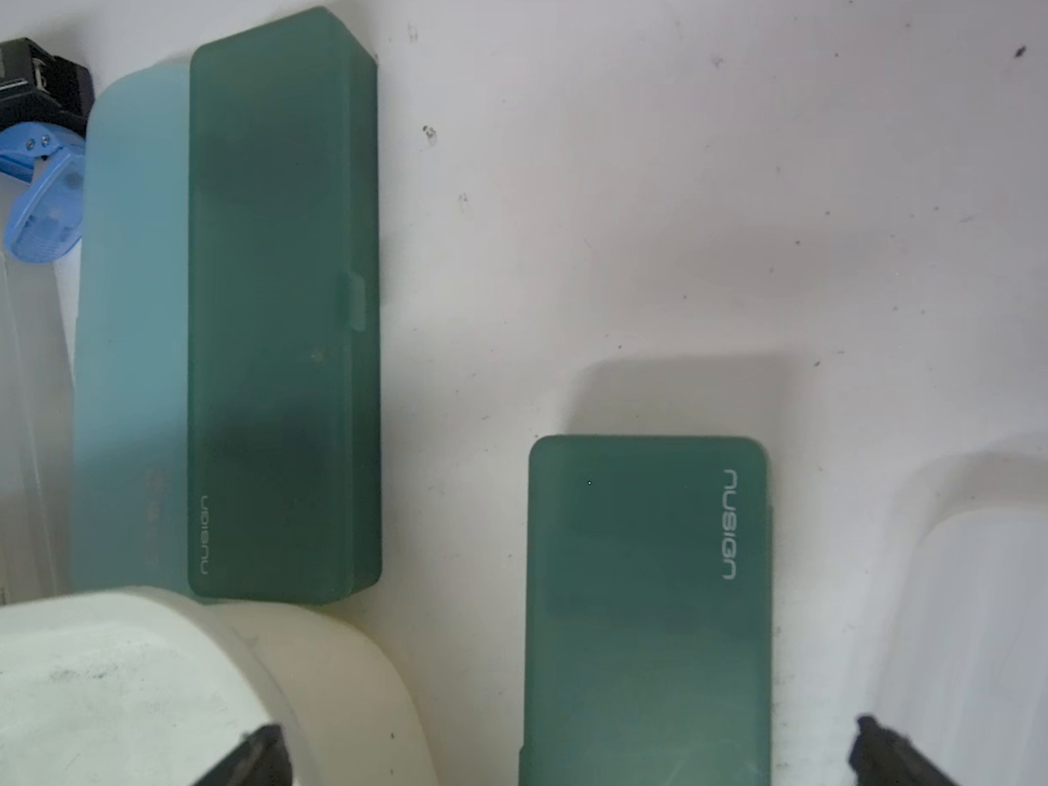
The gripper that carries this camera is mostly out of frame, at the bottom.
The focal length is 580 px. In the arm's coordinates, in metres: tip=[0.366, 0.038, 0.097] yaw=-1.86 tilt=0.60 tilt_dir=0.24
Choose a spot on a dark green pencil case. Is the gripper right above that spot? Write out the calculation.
Dark green pencil case: at (646, 676)
Where the gripper would land: (639, 639)
Error right in the picture ≈ 0.002 m
Error up in the picture ≈ -0.009 m
Picture right, in the arm's axes = (cos(yaw), sin(yaw)) = (cos(-1.86), sin(-1.86)) = (-0.285, -0.958)
Picture up, in the arm's axes = (-sin(yaw), cos(yaw)) = (0.958, -0.285)
Move = error right · picture right + error up · picture up = 0.002 · (-0.285, -0.958) + (-0.009) · (0.958, -0.285) = (-0.009, 0.001) m
New position = tip + move = (0.366, 0.038) + (-0.009, 0.001) = (0.357, 0.039) m
Distance to move = √((-0.009)² + 0.001²) = 0.009 m
Lined up (within 0.02 m)? 0.009 < 0.02, so yes
